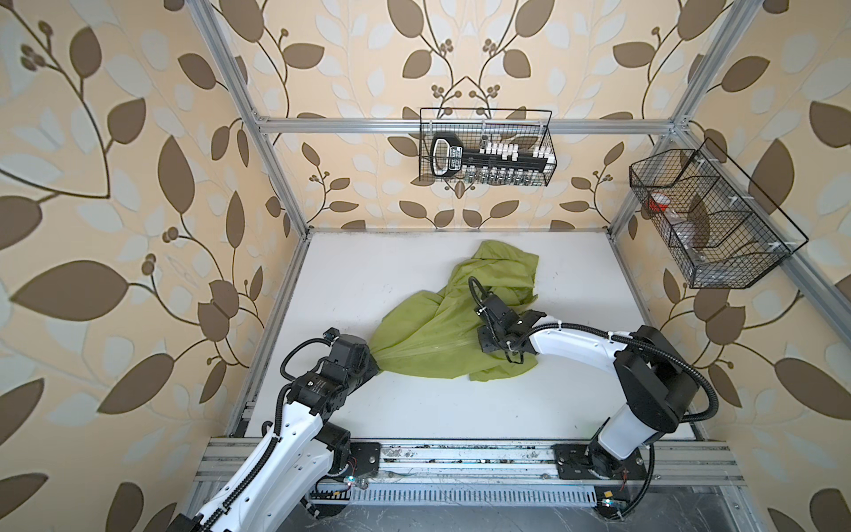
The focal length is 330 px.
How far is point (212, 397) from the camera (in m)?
0.792
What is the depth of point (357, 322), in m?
0.970
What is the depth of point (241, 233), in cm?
90.9
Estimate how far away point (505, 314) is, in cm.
71.4
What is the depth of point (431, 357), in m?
0.876
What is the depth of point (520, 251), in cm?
115.6
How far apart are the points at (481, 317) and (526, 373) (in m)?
0.250
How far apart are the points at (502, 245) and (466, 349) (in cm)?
39.9
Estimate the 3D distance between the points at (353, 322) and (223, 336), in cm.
32.7
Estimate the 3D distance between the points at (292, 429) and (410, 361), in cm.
39.5
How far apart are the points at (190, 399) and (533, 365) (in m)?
0.808
